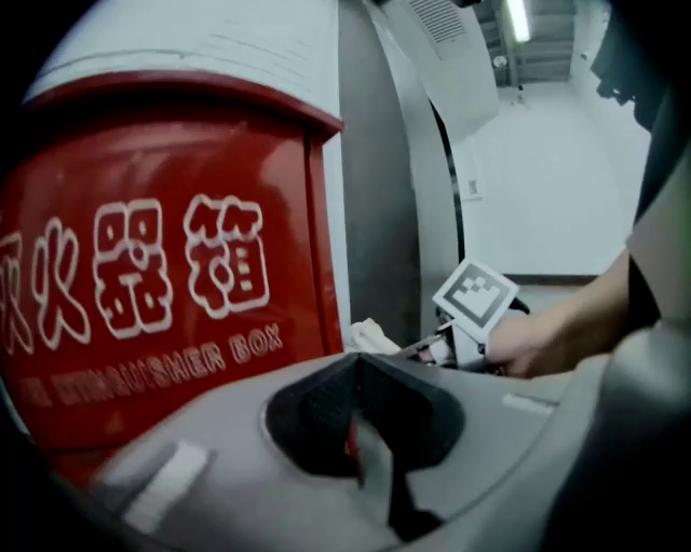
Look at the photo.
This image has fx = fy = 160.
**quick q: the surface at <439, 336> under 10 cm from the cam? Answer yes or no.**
No

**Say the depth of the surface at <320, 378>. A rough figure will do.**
7 cm

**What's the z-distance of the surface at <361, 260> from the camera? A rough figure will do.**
40 cm

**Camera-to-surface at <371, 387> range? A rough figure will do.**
9 cm

